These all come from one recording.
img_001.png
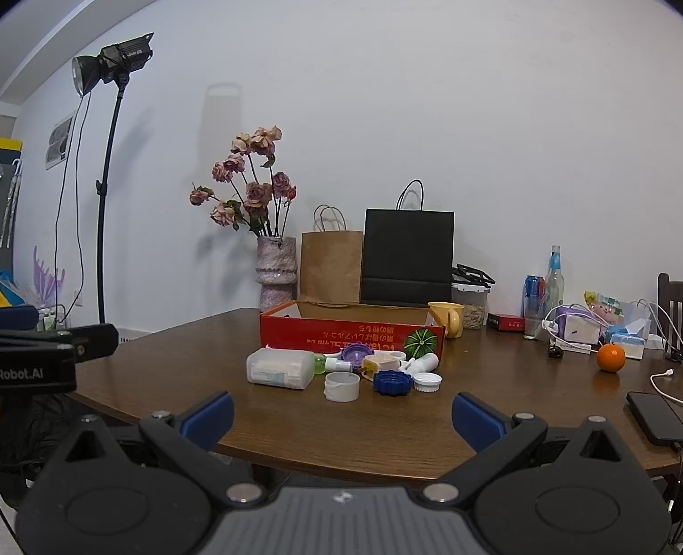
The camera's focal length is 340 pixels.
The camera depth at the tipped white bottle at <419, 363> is 19.5 inches.
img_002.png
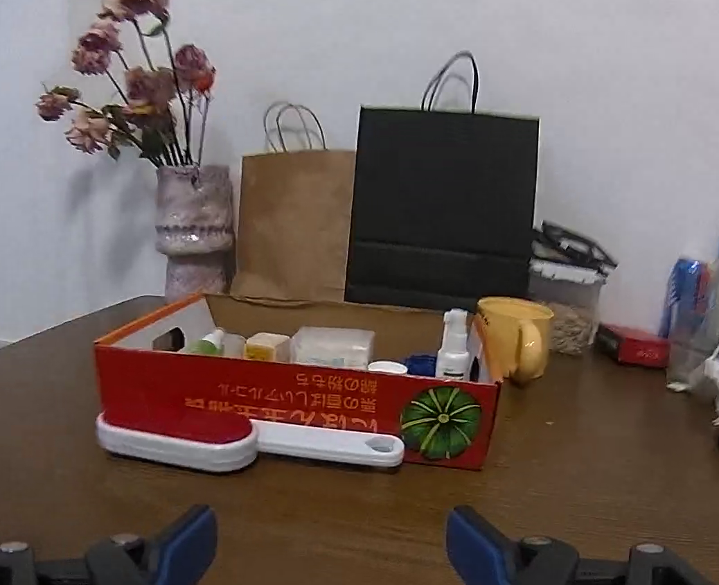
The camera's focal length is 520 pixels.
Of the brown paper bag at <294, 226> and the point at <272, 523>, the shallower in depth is the point at <272, 523>.
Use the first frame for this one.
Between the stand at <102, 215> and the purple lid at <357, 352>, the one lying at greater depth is the stand.
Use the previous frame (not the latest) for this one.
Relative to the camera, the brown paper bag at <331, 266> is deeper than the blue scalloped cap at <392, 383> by 24.0 inches.
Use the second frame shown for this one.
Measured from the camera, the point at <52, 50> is 37.3 inches away.
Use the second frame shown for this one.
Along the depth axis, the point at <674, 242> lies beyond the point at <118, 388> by 12.9 inches.
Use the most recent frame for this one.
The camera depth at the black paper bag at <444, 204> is 27.7 inches.
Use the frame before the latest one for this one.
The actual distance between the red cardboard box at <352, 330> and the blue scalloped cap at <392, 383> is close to 6.5 inches.
